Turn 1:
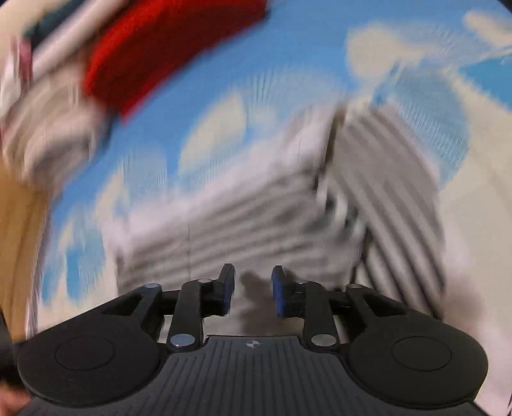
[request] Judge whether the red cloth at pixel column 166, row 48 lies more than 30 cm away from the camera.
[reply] Yes.
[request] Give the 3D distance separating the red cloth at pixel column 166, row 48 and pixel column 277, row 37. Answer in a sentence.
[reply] As the crow flies, the red cloth at pixel column 166, row 48 to pixel column 277, row 37 is 31.0 cm.
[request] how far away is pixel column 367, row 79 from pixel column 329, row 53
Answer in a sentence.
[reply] distance from pixel column 329, row 53 to pixel column 367, row 79 is roughly 11.0 cm
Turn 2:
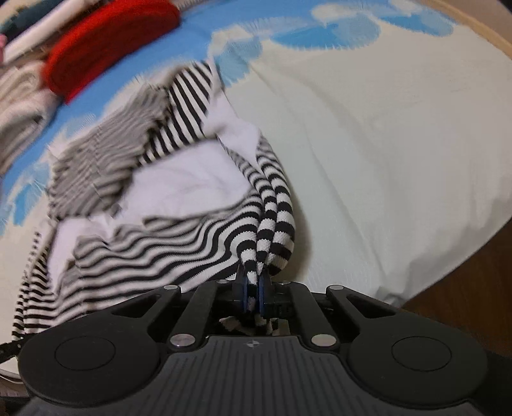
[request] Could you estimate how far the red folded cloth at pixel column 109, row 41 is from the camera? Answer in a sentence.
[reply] The camera's distance to the red folded cloth at pixel column 109, row 41 comes out to 58.2 cm.
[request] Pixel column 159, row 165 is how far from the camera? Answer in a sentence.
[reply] Looking through the camera, pixel column 159, row 165 is about 30.9 cm away.
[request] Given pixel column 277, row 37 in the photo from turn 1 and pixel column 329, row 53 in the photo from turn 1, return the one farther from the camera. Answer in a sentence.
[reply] Checking pixel column 277, row 37 in the photo from turn 1 against pixel column 329, row 53 in the photo from turn 1, the farther from the camera turns out to be pixel column 277, row 37 in the photo from turn 1.
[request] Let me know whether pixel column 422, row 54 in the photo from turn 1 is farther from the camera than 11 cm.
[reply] Yes.
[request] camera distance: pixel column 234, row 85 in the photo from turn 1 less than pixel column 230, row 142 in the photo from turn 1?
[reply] No.
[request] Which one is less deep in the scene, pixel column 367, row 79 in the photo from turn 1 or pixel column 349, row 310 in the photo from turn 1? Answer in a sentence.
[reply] Measured from the camera, the closer of pixel column 367, row 79 in the photo from turn 1 and pixel column 349, row 310 in the photo from turn 1 is pixel column 349, row 310 in the photo from turn 1.
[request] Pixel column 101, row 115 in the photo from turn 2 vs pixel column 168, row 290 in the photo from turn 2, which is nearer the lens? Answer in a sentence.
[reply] Depth-wise, of pixel column 101, row 115 in the photo from turn 2 and pixel column 168, row 290 in the photo from turn 2, the nearer is pixel column 168, row 290 in the photo from turn 2.
